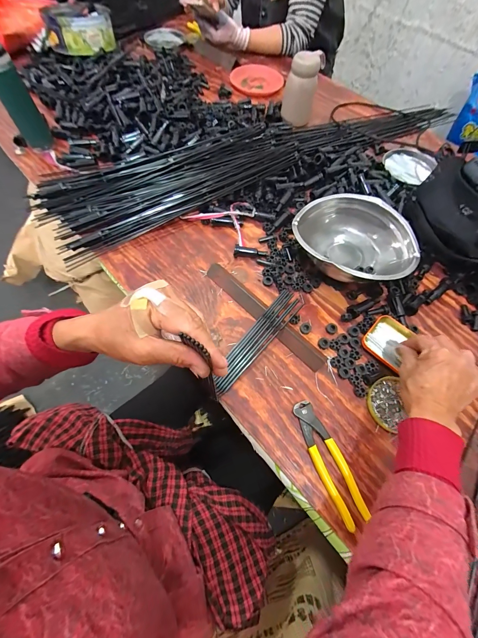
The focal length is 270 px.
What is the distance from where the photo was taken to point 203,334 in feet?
0.785

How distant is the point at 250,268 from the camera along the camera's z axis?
541 mm

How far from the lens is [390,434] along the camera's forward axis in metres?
0.413

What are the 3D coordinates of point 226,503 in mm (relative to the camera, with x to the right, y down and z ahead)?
(-22, 331, 495)

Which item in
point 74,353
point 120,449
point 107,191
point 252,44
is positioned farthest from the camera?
point 252,44

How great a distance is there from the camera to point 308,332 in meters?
0.479

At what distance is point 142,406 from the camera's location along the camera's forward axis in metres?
0.624

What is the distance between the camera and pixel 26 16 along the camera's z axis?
2.806 ft

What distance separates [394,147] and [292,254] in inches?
19.33

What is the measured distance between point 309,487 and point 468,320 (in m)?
0.420

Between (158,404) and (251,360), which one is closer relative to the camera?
(251,360)

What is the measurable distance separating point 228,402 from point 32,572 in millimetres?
273

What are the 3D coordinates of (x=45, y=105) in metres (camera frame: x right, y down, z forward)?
(-0.536, -0.589, 0.760)

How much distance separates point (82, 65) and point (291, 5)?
0.761m

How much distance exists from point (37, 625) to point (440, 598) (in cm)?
28.1

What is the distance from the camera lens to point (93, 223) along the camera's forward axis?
546mm

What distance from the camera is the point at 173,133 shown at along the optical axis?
67.3 cm

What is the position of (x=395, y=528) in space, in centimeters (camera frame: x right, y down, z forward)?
(14.7, 19.7, 25.8)

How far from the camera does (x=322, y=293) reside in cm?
51.7

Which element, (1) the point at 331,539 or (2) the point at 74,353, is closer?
(2) the point at 74,353

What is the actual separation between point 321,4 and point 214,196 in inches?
38.95

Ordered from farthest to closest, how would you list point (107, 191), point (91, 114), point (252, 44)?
point (252, 44) > point (91, 114) > point (107, 191)

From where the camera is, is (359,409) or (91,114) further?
(91,114)
